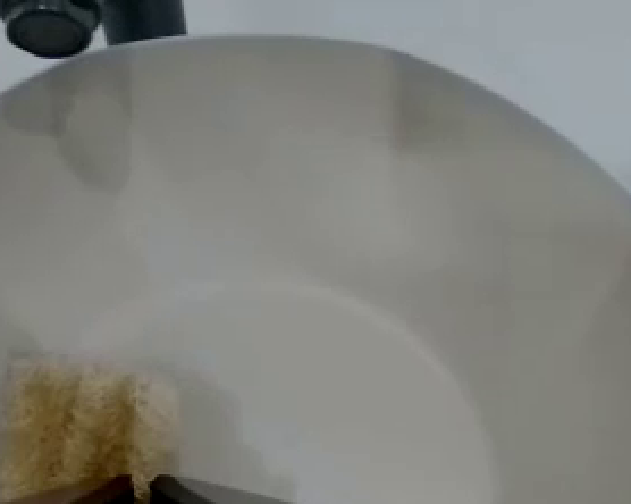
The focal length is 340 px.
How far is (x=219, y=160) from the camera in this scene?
0.453 ft

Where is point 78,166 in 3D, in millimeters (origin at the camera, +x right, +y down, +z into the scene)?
(-83, -36, 107)

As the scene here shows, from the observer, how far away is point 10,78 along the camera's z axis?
217 mm

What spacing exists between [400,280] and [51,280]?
0.147 meters

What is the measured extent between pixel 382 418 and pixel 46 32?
0.176 m

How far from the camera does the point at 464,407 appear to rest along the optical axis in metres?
0.151

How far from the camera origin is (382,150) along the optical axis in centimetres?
15.4

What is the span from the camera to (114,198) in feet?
0.398

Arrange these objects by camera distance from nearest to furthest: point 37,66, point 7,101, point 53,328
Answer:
point 7,101, point 53,328, point 37,66

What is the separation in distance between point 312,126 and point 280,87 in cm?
1.9

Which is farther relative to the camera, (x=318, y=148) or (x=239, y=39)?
(x=318, y=148)

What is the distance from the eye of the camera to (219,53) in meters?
0.122

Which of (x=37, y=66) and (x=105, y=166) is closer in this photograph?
(x=105, y=166)

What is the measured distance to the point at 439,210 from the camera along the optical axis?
0.160 metres

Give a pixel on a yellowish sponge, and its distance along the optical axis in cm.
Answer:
(73, 425), 8.2 cm

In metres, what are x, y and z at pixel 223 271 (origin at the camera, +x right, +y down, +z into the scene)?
(-0.039, 0.008, 0.148)

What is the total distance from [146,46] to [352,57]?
0.078 m

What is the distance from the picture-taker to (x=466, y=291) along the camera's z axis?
0.161 m
